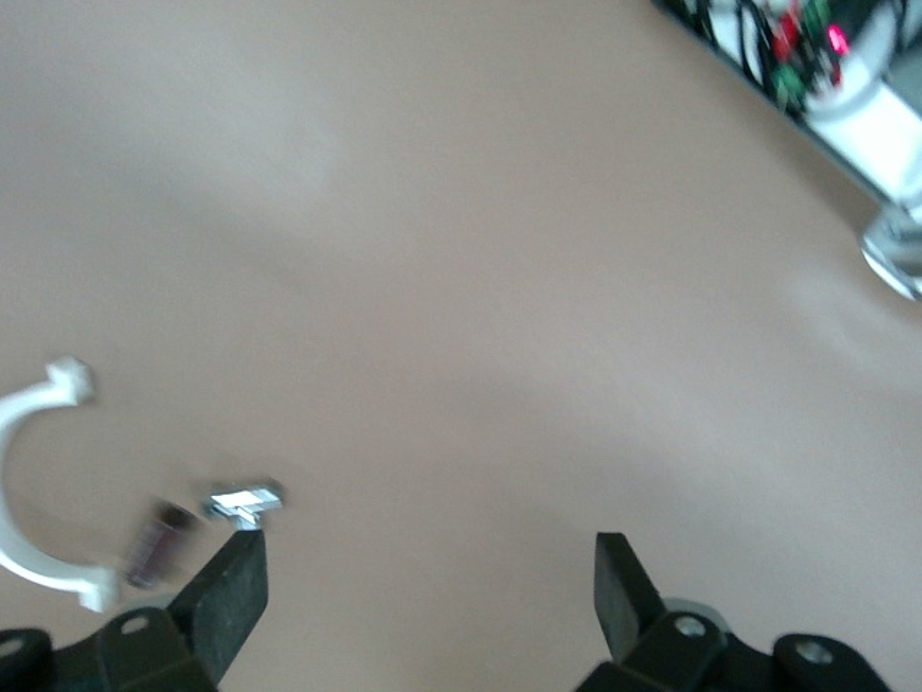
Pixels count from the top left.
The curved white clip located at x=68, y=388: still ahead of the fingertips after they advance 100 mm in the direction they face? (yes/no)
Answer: Yes
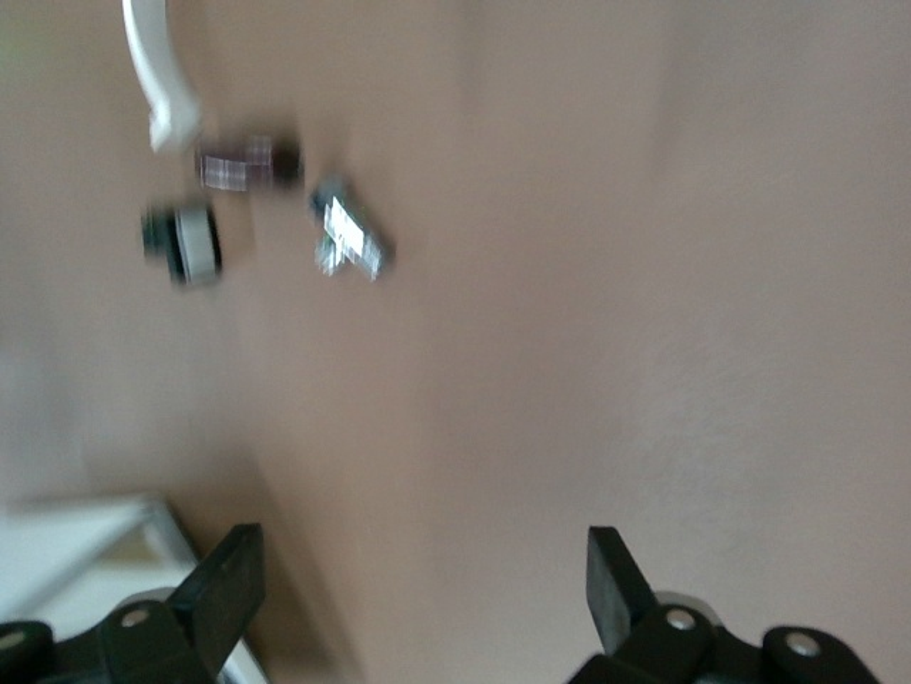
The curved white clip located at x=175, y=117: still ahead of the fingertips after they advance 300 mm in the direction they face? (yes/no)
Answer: No
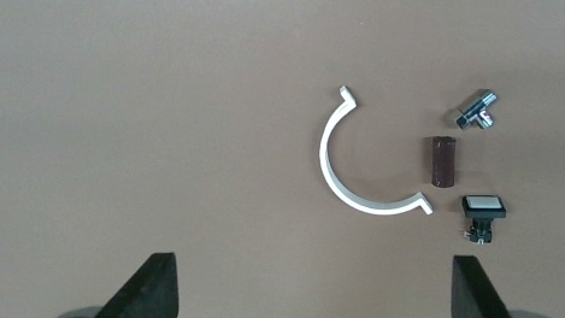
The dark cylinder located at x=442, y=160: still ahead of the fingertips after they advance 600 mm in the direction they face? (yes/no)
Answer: No
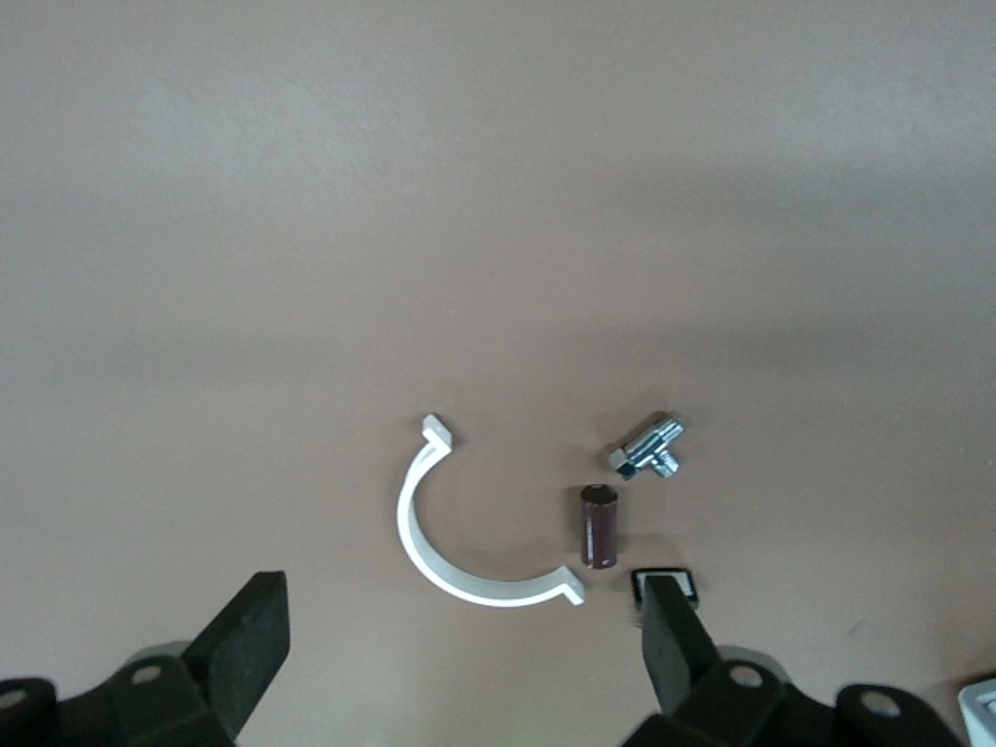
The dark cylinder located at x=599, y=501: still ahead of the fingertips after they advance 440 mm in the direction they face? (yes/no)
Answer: No
